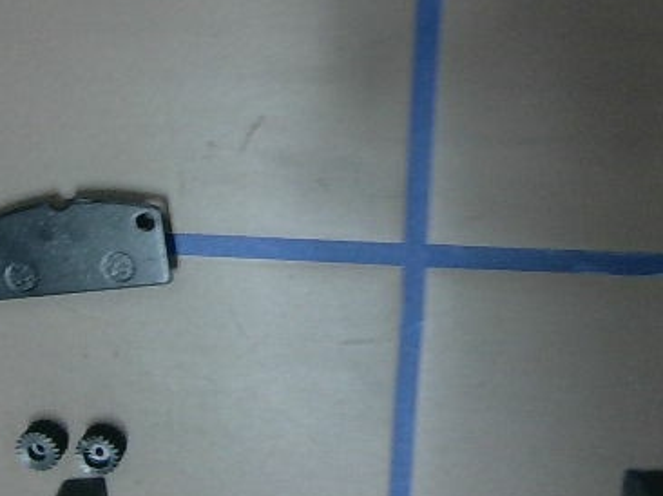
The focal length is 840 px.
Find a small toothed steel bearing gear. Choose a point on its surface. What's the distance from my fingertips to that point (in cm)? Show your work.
Where the fingertips would meet: at (359, 492), depth ≈ 16.0 cm
Small toothed steel bearing gear: at (42, 442), depth ≈ 39.1 cm
Forward = object depth - fingertip depth = 39.1 - 16.0 = 23.1 cm
Right of the fingertips ≈ -13.0 cm
Down from the fingertips ≈ 6.0 cm
Distance = sqrt(forward^2 + right^2 + down^2) = sqrt(23.1^2 + (-13.0)^2 + 6.0^2) = 27.2 cm
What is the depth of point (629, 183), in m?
0.34
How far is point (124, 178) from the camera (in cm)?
36.4
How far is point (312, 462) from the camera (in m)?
0.39
